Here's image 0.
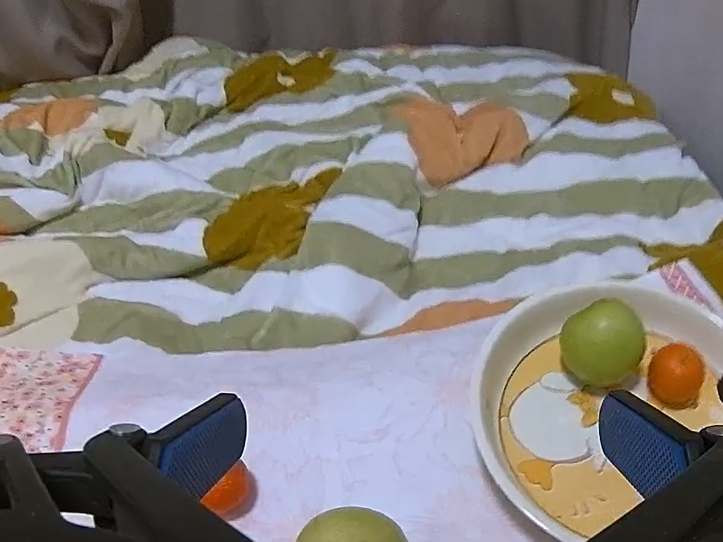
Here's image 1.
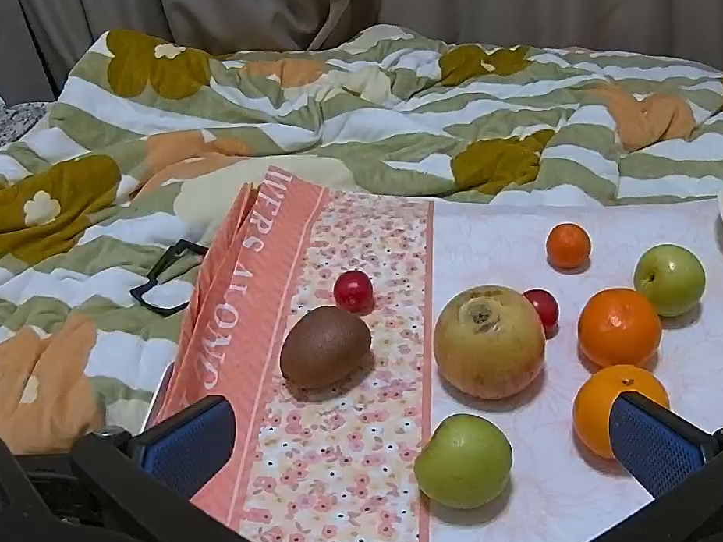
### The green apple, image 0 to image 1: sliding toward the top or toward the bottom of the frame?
toward the bottom

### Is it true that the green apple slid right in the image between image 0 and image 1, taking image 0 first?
no

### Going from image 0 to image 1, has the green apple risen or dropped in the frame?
dropped

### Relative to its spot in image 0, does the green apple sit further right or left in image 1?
left

